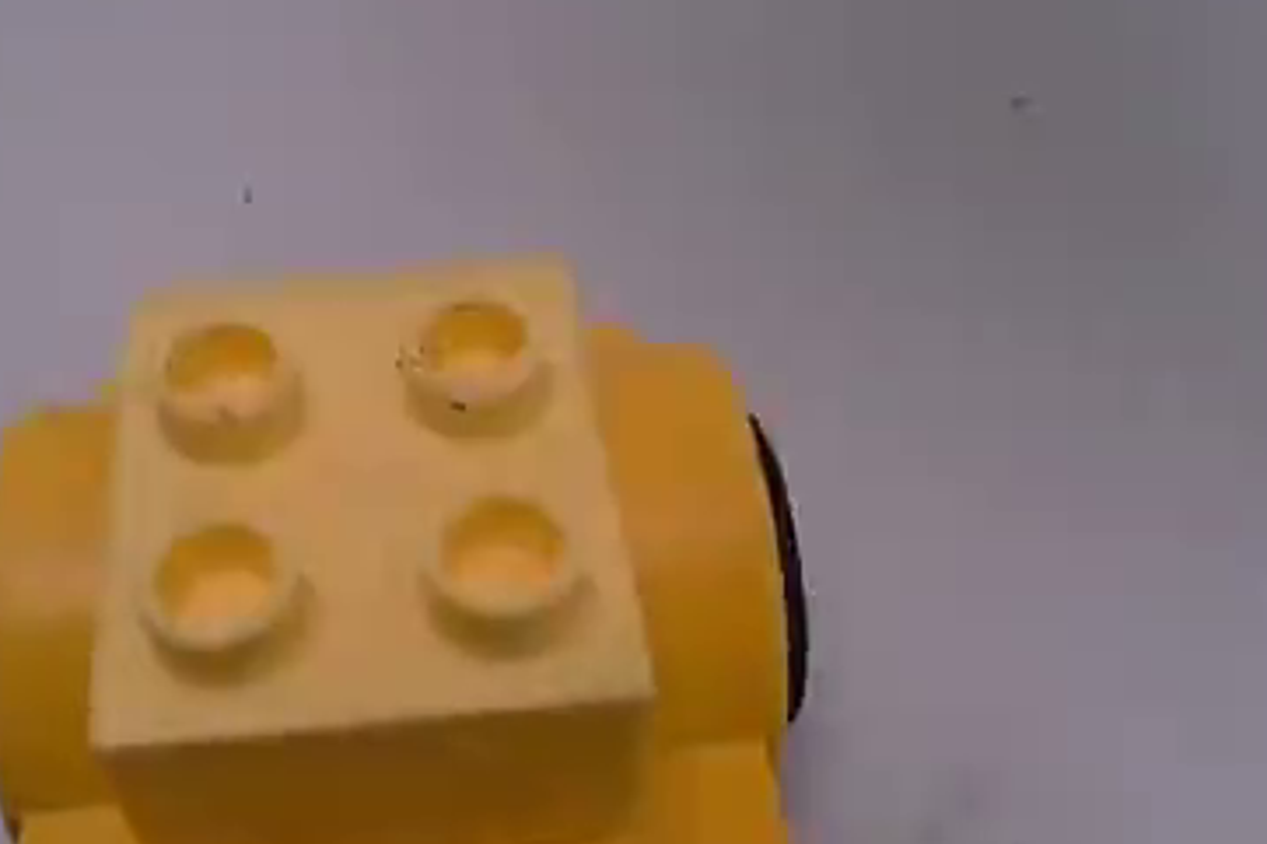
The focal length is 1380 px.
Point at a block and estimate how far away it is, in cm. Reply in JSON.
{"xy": [369, 646], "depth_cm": 7.7}
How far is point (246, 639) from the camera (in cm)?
7.6
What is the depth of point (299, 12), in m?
0.19
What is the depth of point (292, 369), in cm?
8.8
